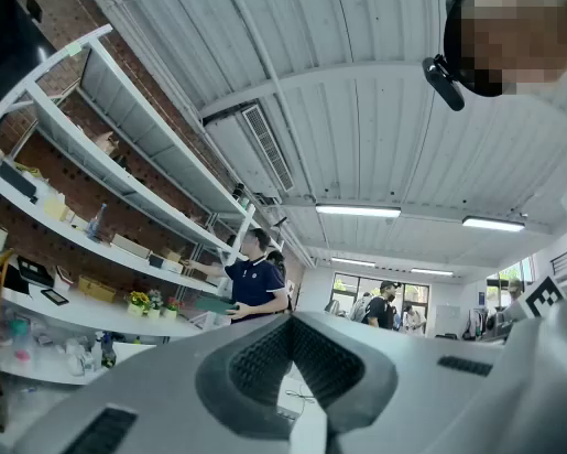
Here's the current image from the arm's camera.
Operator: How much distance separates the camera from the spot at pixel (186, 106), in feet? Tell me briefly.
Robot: Looks like 4.8 feet.
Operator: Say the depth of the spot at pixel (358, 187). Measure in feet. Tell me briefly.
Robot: Approximately 8.1 feet.
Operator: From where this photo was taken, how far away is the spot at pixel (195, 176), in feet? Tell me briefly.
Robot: Estimated at 4.7 feet.
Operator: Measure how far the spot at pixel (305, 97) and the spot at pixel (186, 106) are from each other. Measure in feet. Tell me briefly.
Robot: Close to 4.3 feet.
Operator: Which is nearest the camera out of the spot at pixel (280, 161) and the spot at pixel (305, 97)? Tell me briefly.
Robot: The spot at pixel (305, 97).
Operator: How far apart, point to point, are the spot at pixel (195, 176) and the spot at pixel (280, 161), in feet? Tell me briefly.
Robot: It comes to 3.7 feet.
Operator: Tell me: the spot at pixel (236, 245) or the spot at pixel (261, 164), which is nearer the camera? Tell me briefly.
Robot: Looks like the spot at pixel (236, 245).
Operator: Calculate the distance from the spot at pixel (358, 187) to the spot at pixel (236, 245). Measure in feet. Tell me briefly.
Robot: Close to 6.7 feet.
